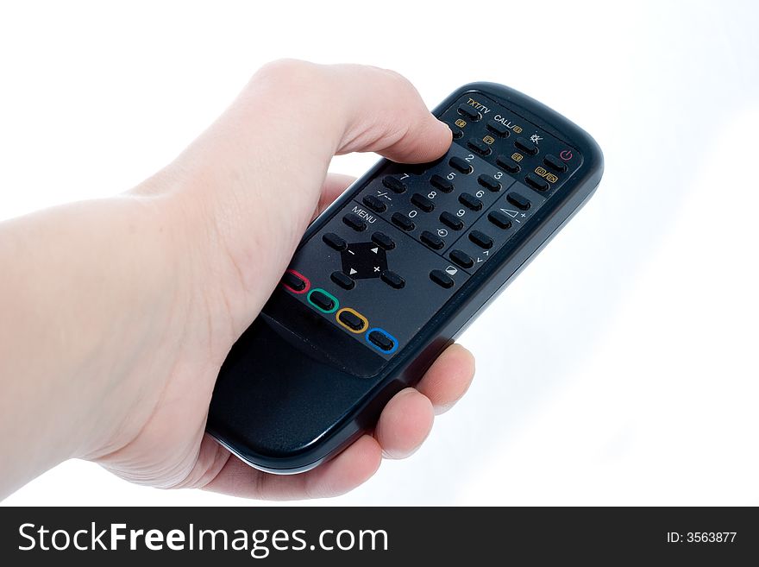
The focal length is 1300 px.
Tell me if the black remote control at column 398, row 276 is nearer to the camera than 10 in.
nope
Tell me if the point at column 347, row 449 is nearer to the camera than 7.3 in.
nope
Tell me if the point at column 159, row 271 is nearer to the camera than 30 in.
yep
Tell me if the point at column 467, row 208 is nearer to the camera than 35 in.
yep
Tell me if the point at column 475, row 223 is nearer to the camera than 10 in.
nope
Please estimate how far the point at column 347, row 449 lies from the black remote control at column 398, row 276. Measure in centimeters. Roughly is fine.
6
